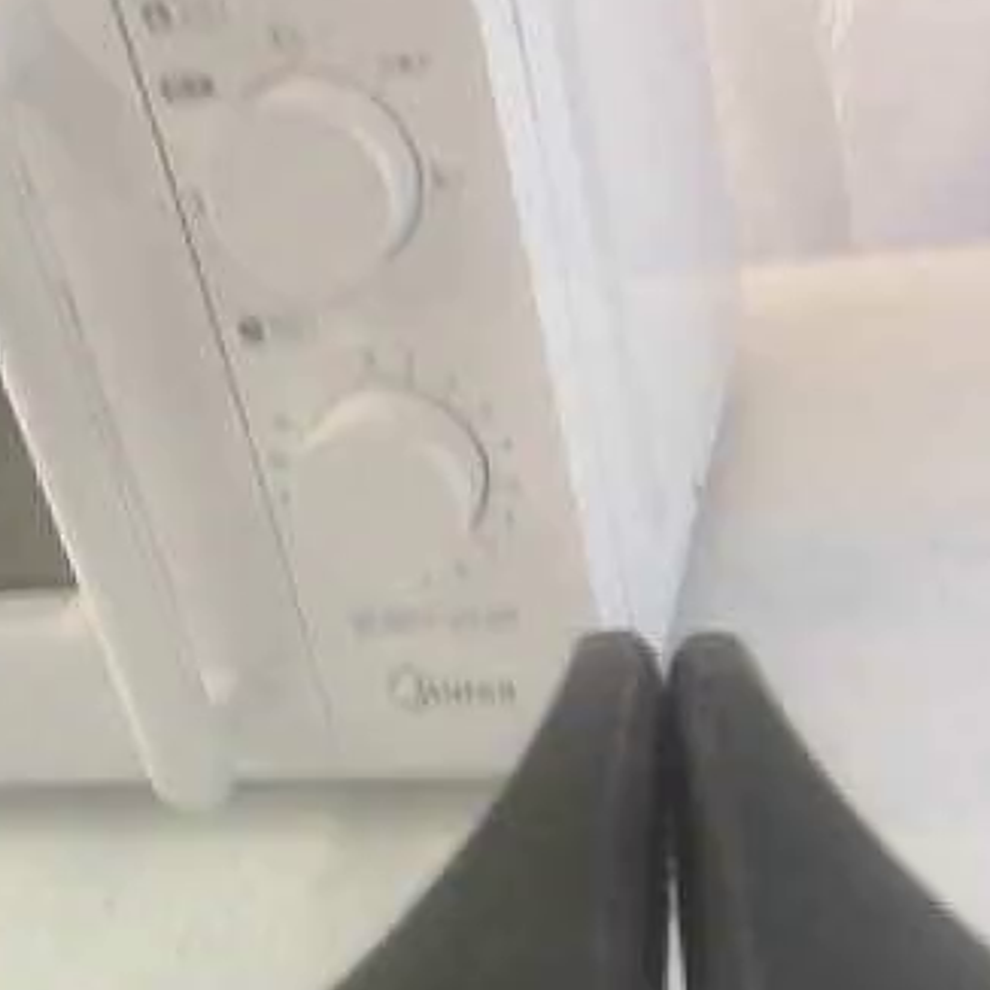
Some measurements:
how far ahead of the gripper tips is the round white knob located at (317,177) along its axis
Around 22.4 centimeters.
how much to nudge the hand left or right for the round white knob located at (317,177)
6.9 centimeters to the left.
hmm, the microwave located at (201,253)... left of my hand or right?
Left.
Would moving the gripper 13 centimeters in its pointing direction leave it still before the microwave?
Yes.
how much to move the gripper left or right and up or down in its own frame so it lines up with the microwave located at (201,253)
9.9 centimeters to the left; 2.7 centimeters down.
